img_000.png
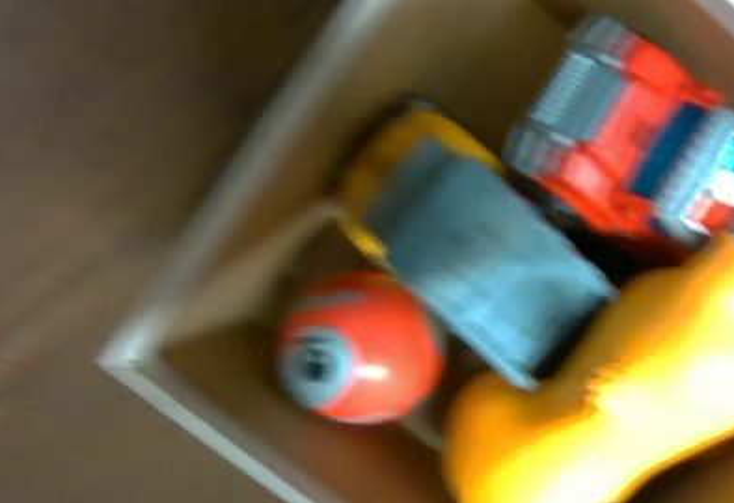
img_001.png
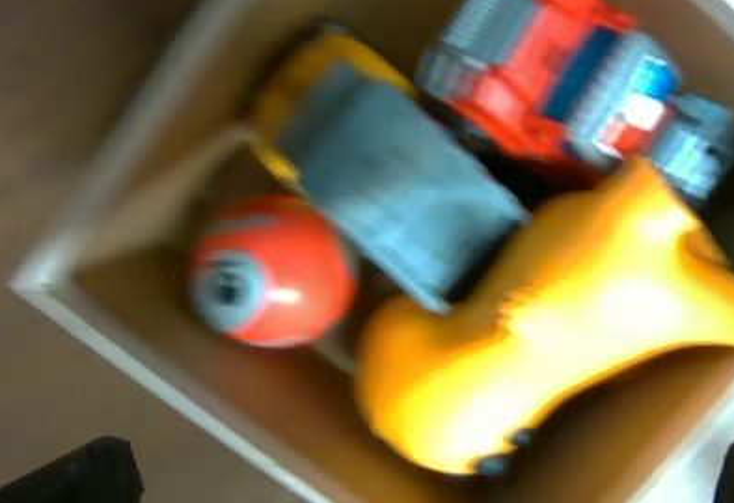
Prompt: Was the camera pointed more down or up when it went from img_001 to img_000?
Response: Up

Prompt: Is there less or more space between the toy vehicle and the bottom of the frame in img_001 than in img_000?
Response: More

